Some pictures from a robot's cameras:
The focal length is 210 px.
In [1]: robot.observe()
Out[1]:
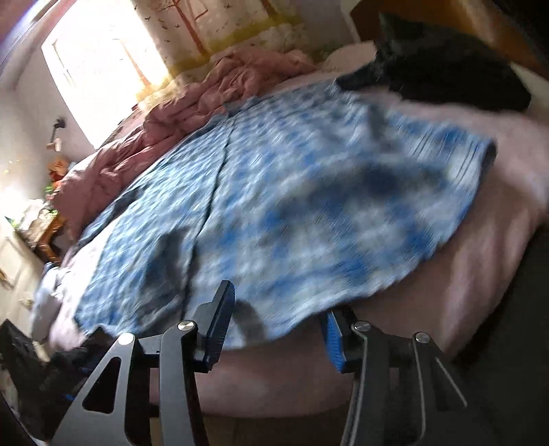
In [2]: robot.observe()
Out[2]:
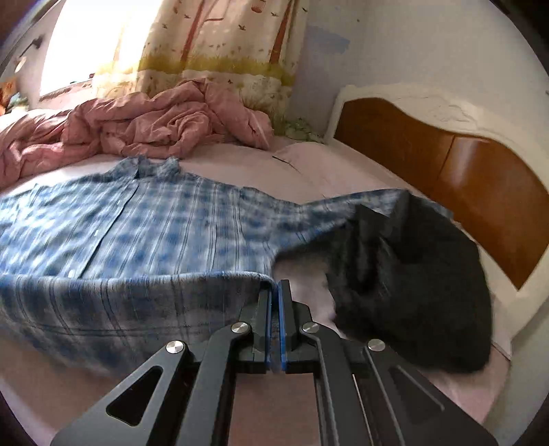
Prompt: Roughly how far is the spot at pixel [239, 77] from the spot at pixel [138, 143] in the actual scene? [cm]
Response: Just about 67.3 cm.

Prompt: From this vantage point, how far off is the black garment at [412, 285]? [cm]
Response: That's 16.9 cm.

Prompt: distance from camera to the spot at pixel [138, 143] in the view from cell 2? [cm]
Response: About 54.5 cm.

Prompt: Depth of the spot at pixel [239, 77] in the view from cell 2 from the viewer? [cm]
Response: Looks like 88.3 cm.

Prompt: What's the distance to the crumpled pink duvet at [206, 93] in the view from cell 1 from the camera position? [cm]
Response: About 75.6 cm from the camera.

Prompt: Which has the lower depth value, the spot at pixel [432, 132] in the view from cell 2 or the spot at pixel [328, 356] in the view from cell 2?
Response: The spot at pixel [328, 356] in the view from cell 2 is closer.

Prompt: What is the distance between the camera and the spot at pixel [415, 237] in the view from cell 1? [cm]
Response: The depth is 9.4 cm.

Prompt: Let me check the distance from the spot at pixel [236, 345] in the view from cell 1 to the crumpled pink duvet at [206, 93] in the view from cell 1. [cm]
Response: Somewhere around 98.0 cm.

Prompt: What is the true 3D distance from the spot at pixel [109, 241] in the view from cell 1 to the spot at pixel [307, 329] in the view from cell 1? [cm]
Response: Approximately 43.2 cm.

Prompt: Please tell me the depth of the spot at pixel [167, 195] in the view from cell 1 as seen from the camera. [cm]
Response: Around 34.3 cm.

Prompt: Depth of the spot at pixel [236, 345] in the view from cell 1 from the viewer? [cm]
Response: Its depth is about 10.3 cm.

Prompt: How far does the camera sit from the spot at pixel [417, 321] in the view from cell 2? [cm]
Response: 15.6 cm from the camera.

